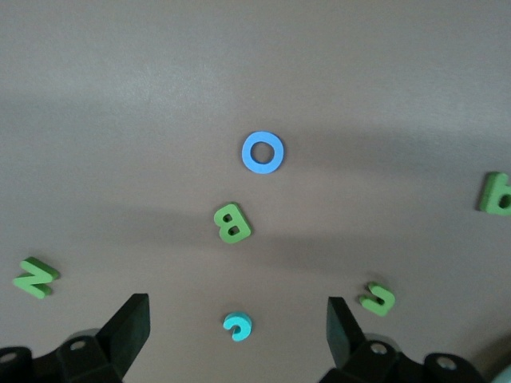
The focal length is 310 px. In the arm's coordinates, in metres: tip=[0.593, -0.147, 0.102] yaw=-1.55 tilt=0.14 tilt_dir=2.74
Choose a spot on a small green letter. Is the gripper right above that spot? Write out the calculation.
Small green letter: at (235, 229)
Going straight down, the gripper lands at: (252, 242)
Offset right in the image ≈ -0.014 m
Offset up in the image ≈ 0.011 m
Image right, in the arm's axes = (cos(yaw), sin(yaw)) = (cos(-1.55), sin(-1.55)) = (0.021, -1.000)
Image up, in the arm's axes = (-sin(yaw), cos(yaw)) = (1.000, 0.021)
Move = offset right × image right + offset up × image up = -0.014 × (0.021, -1.000) + 0.011 × (1.000, 0.021) = (0.011, 0.014) m
Target = tip + move = (0.593, -0.147) + (0.011, 0.014) = (0.604, -0.133) m
Distance to move = √(0.011² + 0.014²) = 0.018 m
Lined up (within 0.02 m)? 0.018 < 0.02, so yes
